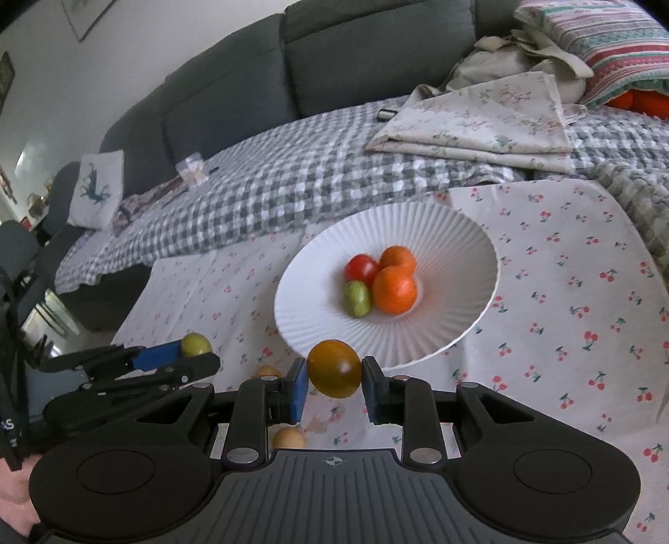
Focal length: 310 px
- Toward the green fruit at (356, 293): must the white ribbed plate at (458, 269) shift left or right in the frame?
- Left.
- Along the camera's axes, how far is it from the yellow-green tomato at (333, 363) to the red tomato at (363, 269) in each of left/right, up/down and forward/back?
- Right: 27 millimeters, up: 50 millimeters, forward: 164 millimeters.
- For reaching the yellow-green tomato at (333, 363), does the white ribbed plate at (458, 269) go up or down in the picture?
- Down.
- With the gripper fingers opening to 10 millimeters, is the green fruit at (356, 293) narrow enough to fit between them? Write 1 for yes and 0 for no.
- 0
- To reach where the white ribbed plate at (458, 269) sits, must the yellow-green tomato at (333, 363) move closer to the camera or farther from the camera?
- Farther.
